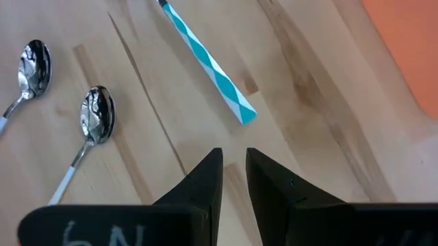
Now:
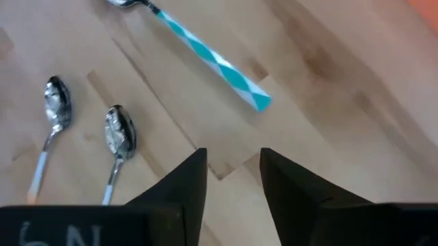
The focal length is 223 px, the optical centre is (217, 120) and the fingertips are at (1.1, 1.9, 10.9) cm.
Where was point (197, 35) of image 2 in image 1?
[198, 36]
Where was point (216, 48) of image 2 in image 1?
[214, 54]
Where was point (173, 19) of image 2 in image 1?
[178, 15]
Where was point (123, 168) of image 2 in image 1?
[91, 152]
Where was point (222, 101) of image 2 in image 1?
[209, 106]
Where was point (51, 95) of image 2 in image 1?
[29, 59]
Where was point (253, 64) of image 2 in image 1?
[246, 77]
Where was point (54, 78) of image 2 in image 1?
[36, 42]
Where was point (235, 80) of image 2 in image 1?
[227, 89]
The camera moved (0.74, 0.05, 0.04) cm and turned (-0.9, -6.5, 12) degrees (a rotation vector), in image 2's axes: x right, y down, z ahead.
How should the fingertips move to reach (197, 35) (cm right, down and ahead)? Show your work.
In image 1: (198, 36)
Lens distortion: small
With the camera's turn undone = (198, 36) rotated by (0.9, 6.5, -12) degrees = (206, 36)
Shift in x = 206 - 197 = 9 px, too small to triangulate
Estimated depth: about 19.0 cm
Right of the camera = (x - centre x) * depth / focal length = (197 - 217) * 19.0 / 223 = -1.7 cm
Down from the camera = (y - centre y) * depth / focal length = (35 - 120) * 19.0 / 223 = -7.2 cm
From the fingertips = (right, down, depth) - fingertips = (-1.7, -7.2, 19.0) - (1.1, 1.9, 10.9) = (-2.8, -9.1, 8.1) cm
Between the fingers? no
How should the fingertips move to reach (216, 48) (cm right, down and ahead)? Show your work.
In image 1: (214, 54)
Lens distortion: small
With the camera's turn undone = (214, 54) rotated by (0.9, 6.5, -12) degrees = (225, 50)
Shift in x = 225 - 216 = 9 px, too small to triangulate
Estimated depth: about 18.6 cm
Right of the camera = (x - centre x) * depth / focal length = (216 - 217) * 18.6 / 223 = -0.1 cm
Down from the camera = (y - centre y) * depth / focal length = (48 - 120) * 18.6 / 223 = -6.0 cm
From the fingertips = (right, down, depth) - fingertips = (-0.1, -6.0, 18.6) - (1.1, 1.9, 10.9) = (-1.2, -7.9, 7.7) cm
Between the fingers? no
